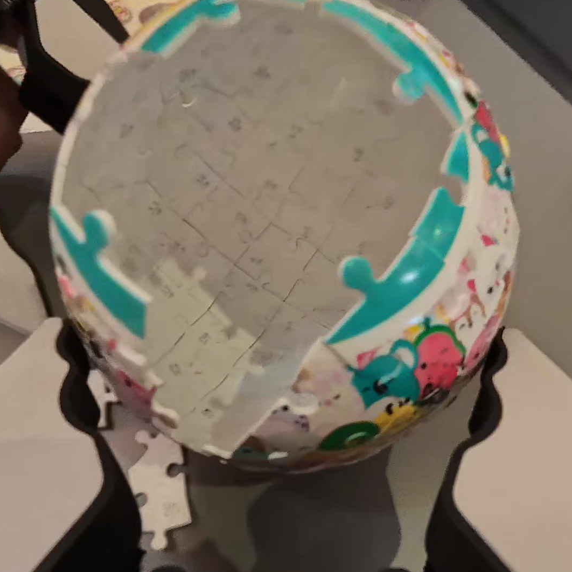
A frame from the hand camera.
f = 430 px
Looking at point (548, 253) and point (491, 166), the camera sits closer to point (491, 166).
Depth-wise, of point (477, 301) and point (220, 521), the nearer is point (477, 301).
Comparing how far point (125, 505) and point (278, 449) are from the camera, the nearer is point (125, 505).
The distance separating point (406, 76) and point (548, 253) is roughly 182 millimetres.
